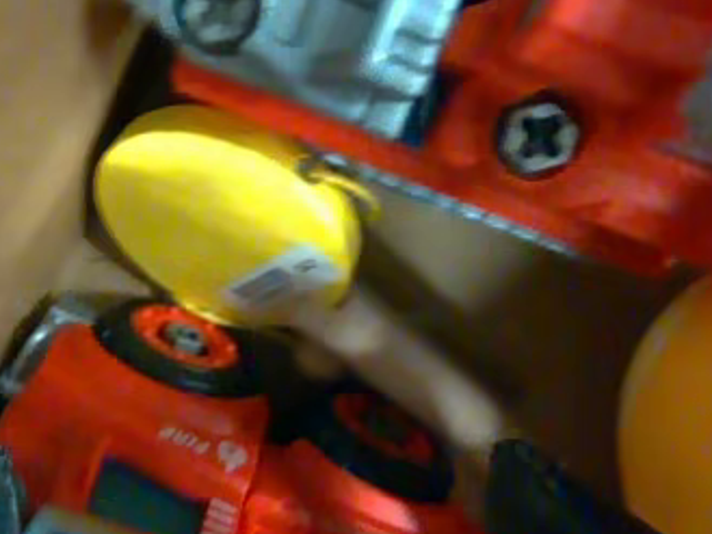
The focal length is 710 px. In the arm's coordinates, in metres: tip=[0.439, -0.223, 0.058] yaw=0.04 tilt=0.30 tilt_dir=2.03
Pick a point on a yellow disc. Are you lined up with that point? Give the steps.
Yellow disc: pixel (234, 225)
Where the gripper would land: (282, 353)
Offset right in the picture ≈ -0.008 m
Offset up in the picture ≈ 0.028 m
Picture right, in the arm's axes = (cos(yaw), sin(yaw)) = (cos(0.04), sin(0.04)) = (0.999, 0.040)
Picture up, in the arm's axes = (-sin(yaw), cos(yaw)) = (-0.040, 0.999)
Move = offset right × picture right + offset up × picture up = -0.008 × (0.999, 0.040) + 0.028 × (-0.040, 0.999) = (-0.009, 0.028) m
New position = tip + move = (0.439, -0.223) + (-0.009, 0.028) = (0.430, -0.195) m
Length of the move = √((-0.009)² + 0.028²) = 0.029 m
Lined up (within 0.02 m)? 0.029 ≥ 0.02, so no
